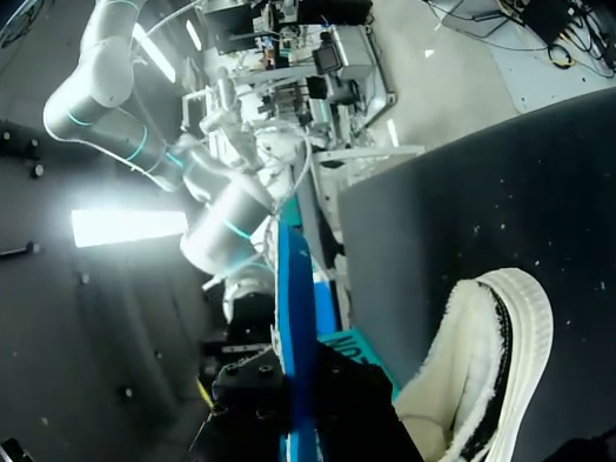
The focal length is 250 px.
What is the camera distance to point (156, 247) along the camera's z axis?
3.295 metres

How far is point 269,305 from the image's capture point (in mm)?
315

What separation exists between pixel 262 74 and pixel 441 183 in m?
1.960

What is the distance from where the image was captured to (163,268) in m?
3.402

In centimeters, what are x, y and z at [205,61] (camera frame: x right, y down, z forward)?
(-214.2, -372.2, 410.6)

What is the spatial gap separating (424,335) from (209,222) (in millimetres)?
361

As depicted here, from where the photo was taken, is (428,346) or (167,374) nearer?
(428,346)

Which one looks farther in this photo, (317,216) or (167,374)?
(167,374)

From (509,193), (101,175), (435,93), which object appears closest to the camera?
(509,193)

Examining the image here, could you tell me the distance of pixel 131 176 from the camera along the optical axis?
2.716 metres

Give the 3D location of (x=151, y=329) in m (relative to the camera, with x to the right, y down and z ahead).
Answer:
(-2.214, 1.337, 2.785)

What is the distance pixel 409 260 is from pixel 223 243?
281 millimetres

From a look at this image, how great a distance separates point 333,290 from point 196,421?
343.4cm

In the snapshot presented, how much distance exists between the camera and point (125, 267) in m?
2.511

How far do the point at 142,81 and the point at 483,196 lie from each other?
463.8 centimetres

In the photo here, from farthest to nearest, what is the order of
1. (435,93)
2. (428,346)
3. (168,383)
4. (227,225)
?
1. (168,383)
2. (435,93)
3. (227,225)
4. (428,346)

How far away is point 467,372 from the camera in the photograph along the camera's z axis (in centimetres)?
12.0

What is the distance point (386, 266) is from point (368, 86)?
1.776m

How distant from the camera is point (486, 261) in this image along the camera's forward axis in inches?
6.33

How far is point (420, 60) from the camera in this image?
1.055m

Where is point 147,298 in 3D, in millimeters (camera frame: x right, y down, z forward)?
(-2250, 887, 2864)

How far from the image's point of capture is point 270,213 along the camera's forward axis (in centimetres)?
40.2
